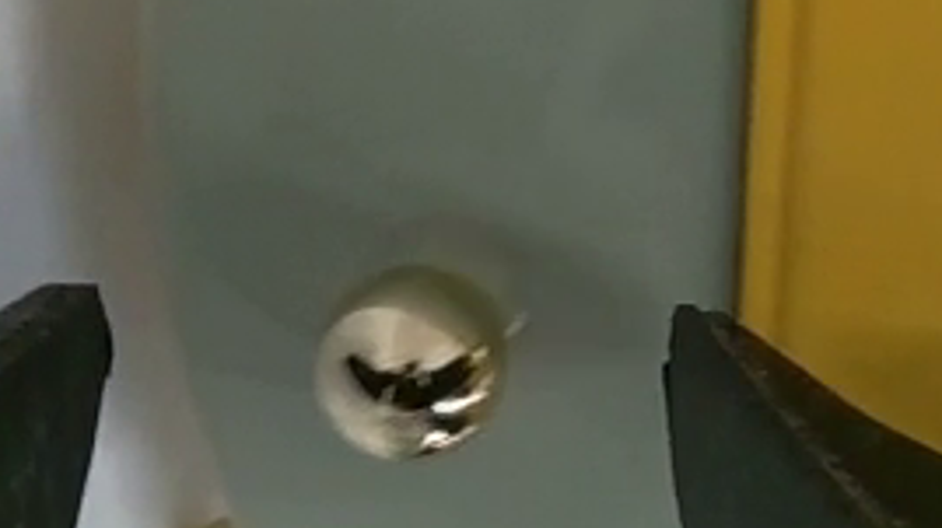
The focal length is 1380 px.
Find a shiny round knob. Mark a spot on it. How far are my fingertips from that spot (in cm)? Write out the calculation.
Where the fingertips would meet: at (374, 328), depth ≈ 14.9 cm
Shiny round knob: at (411, 368), depth ≈ 15.9 cm
Forward = object depth - fingertip depth = 15.9 - 14.9 = 1.0 cm
Right of the fingertips ≈ 0.4 cm
Down from the fingertips ≈ 0.6 cm
Distance = sqrt(forward^2 + right^2 + down^2) = sqrt(1.0^2 + 0.4^2 + 0.6^2) = 1.2 cm
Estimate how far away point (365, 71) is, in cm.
15.8
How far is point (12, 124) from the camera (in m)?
0.18
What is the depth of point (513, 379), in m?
0.17
